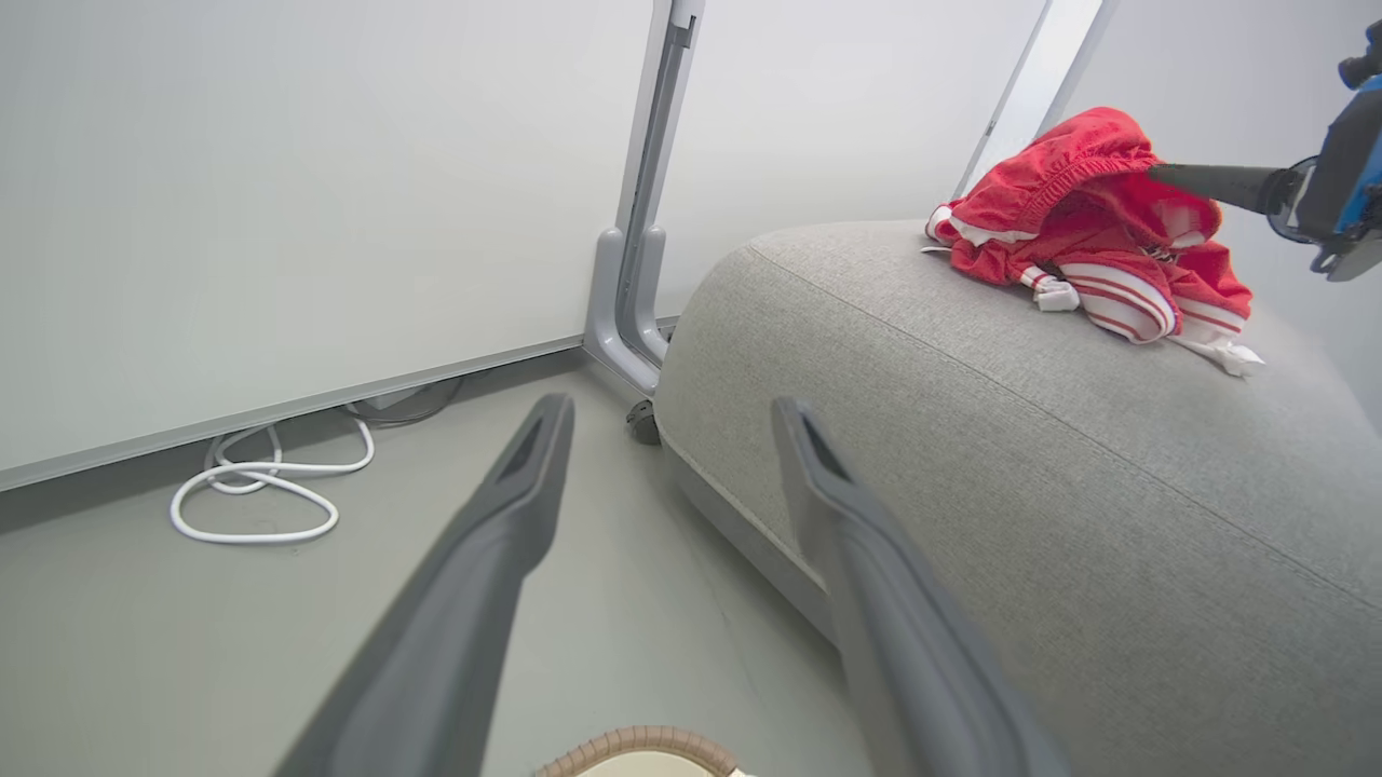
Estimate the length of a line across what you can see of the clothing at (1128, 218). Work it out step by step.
True size ≈ 11.6 cm
Opposite edges: (1085, 313), (1157, 157)
Size in the image = sqrt((1157 - 1085)^2 + (313 - 157)^2) = 172 px
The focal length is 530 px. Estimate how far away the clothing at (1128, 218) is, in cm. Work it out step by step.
Distance from the camera = focal length * true size / size in the image = 530 * 11.6 / 172 = 35.7 cm
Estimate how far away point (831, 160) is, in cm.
97.5
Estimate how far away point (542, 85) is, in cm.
54.0
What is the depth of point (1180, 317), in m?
0.372
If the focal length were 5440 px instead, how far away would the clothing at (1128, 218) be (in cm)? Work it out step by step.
Distance from the camera = focal length * true size / size in the image = 5440 * 11.6 / 172 = 366.9 cm
